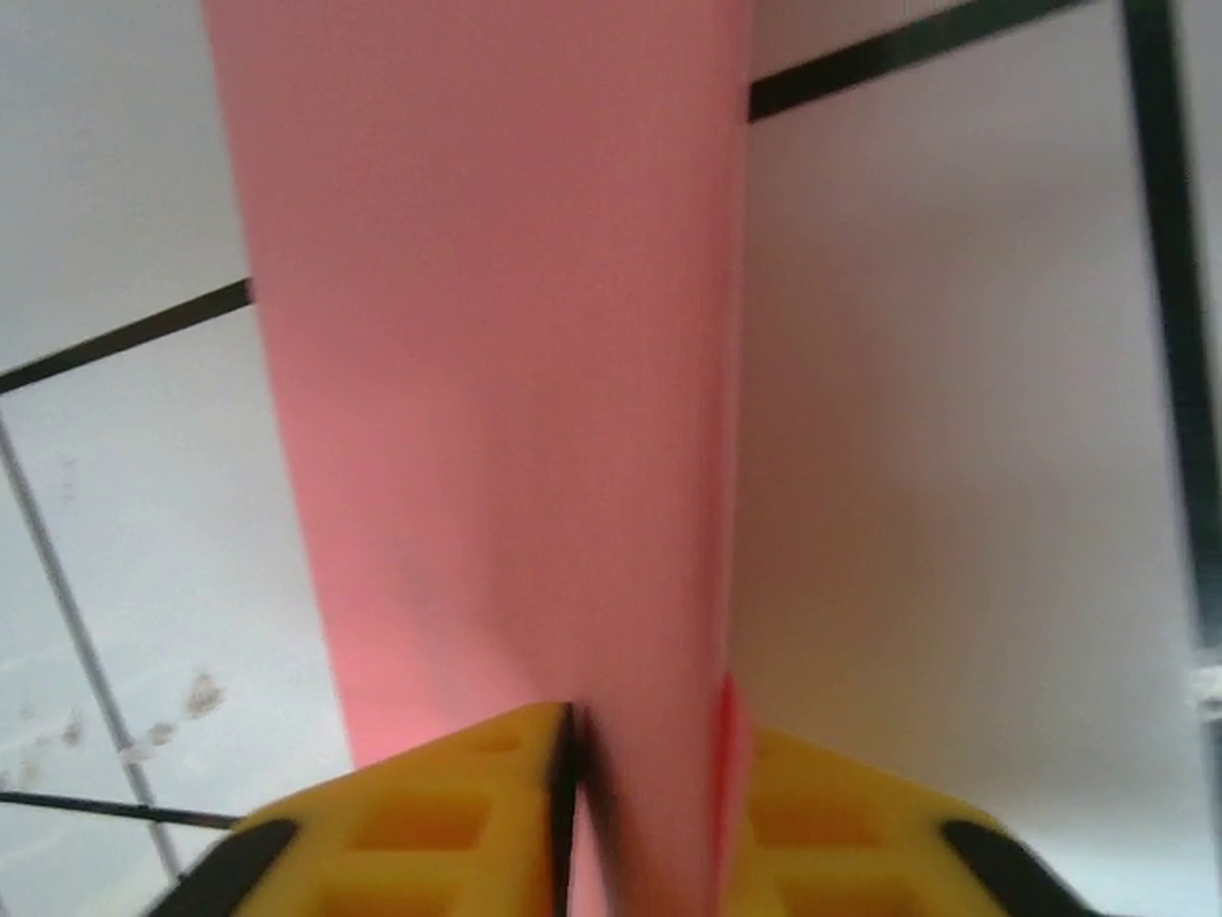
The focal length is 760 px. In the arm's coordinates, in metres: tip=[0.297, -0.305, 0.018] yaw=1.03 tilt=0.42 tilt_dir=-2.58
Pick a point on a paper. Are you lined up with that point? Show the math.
Paper: at (499, 383)
Spot straight below the gripper: (618, 738)
Gap right in the image ≈ -0.021 m
Gap up in the image ≈ 0.042 m
Image right, in the arm's axes = (cos(yaw), sin(yaw)) = (cos(1.03), sin(1.03)) = (0.515, 0.857)
Image up, in the arm's axes = (-sin(yaw), cos(yaw)) = (-0.857, 0.515)
Move = gap right × image right + gap up × image up = -0.021 × (0.515, 0.857) + 0.042 × (-0.857, 0.515) = (-0.047, 0.004) m
Goal = tip + move = (0.297, -0.305) + (-0.047, 0.004) = (0.250, -0.301) m
Length of the move = √((-0.047)² + 0.004²) = 0.047 m
Lined up (within 0.02 m)? 0.047 ≥ 0.02, so no
